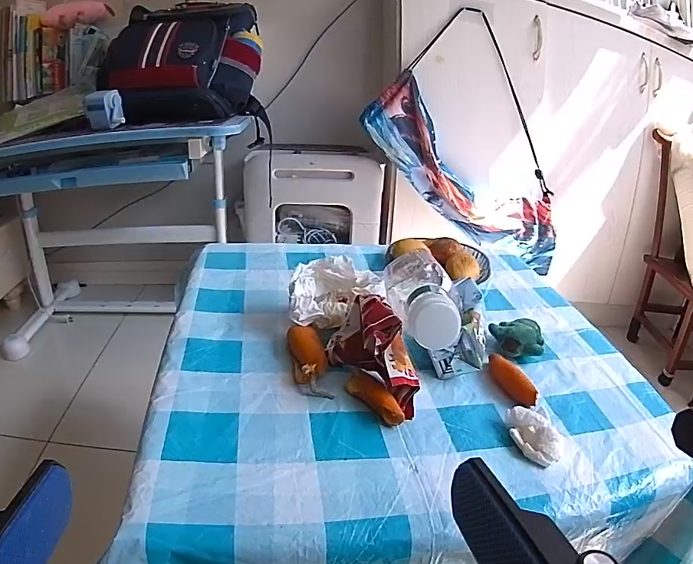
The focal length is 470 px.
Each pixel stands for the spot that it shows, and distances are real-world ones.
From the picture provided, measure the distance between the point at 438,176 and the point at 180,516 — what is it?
1.032 metres

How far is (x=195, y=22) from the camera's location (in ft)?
2.886

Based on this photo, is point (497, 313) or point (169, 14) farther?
point (169, 14)

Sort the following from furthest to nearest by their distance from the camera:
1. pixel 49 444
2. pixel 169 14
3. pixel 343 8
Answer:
pixel 343 8 > pixel 169 14 > pixel 49 444

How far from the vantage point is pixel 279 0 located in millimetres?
1182

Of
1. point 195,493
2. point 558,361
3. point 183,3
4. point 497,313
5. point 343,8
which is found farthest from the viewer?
point 343,8

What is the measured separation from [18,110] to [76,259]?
0.622 m

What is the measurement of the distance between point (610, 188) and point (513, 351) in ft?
3.586

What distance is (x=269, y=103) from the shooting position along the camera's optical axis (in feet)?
4.259

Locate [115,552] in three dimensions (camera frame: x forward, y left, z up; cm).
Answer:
(22.8, 13.6, -16.5)

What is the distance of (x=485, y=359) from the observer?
0.459 meters

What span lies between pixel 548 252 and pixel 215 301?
1.042 metres

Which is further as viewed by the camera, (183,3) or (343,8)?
(343,8)

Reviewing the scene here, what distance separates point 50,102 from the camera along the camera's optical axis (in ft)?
3.186

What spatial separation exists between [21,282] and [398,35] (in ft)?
4.428

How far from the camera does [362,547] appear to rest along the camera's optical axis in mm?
254

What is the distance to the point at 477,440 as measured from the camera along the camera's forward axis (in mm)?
350

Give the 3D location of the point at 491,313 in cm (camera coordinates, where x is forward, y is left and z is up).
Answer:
(55.1, -17.5, -3.4)

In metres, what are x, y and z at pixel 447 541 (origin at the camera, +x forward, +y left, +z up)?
(0.262, -0.070, -0.159)

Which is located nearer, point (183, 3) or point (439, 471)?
point (439, 471)

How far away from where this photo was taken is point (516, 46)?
106.7 centimetres

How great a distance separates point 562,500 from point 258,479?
0.717 feet

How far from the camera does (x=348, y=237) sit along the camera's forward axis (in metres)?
1.267
